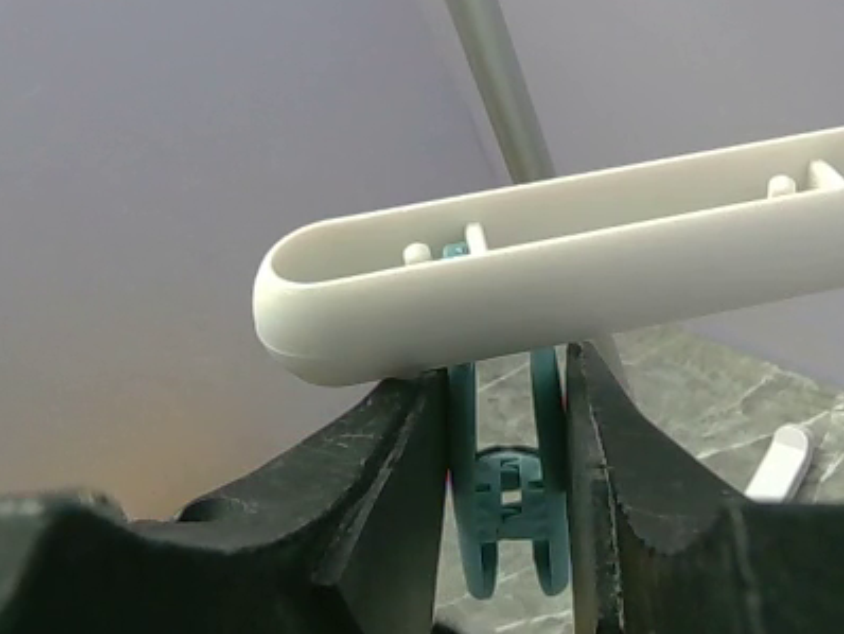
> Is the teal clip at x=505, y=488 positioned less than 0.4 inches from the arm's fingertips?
No
